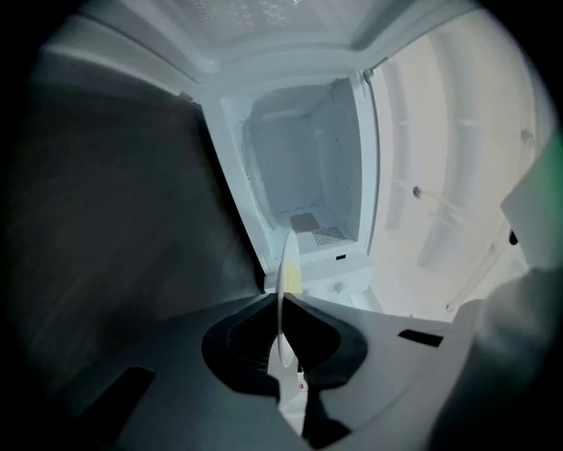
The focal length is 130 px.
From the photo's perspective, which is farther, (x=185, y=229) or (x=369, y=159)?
(x=369, y=159)

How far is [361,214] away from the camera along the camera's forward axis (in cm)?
22.1

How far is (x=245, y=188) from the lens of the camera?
0.195m

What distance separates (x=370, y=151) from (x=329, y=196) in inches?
8.40

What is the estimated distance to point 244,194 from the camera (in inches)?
7.82

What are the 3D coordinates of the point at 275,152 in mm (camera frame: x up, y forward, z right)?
(228, 372, -16)

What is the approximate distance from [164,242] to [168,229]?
13 mm

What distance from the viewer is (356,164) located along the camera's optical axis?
0.192m

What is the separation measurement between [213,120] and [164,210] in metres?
0.132

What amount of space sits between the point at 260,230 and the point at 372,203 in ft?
0.677

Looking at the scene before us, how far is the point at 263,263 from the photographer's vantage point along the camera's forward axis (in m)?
0.264

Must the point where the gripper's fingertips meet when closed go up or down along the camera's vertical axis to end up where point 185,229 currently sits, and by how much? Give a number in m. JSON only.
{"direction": "up", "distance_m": 0.052}

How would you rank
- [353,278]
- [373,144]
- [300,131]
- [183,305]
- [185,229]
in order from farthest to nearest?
[300,131] → [353,278] → [373,144] → [185,229] → [183,305]

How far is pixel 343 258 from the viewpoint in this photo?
0.891 ft

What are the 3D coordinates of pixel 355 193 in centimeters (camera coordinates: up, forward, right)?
(6.4, 22.2, 13.7)

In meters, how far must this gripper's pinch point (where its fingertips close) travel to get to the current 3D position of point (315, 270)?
0.170

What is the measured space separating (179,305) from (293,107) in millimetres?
448

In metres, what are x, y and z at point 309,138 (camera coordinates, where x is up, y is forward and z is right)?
(0.270, 0.354, 0.085)

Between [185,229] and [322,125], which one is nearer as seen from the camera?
[185,229]

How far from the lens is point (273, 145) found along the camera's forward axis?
36.0cm

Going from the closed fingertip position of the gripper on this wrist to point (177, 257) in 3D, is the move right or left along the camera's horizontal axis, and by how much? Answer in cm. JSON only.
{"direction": "left", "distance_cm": 10.5}

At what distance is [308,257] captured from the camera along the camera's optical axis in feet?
0.864

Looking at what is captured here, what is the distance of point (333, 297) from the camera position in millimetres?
285

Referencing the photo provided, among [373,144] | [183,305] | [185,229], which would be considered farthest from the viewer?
[373,144]

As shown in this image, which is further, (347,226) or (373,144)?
(347,226)

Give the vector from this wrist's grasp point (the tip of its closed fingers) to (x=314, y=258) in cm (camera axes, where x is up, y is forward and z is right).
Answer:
(-0.9, 15.6, 6.1)

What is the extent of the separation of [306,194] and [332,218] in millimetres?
147
